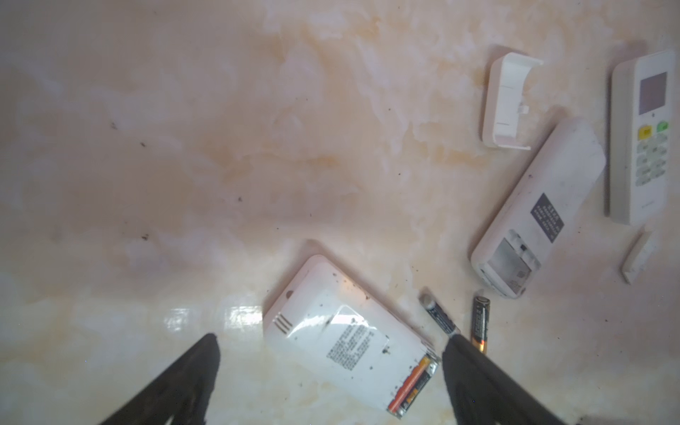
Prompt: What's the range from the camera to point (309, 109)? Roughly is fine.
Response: Close to 130 mm.

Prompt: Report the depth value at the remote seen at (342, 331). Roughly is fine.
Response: Roughly 142 mm.

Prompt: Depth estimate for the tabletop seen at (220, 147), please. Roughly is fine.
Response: That's 119 mm.

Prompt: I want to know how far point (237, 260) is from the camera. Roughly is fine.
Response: Its depth is about 131 mm.

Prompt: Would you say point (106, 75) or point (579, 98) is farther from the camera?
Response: Point (579, 98) is the more distant one.

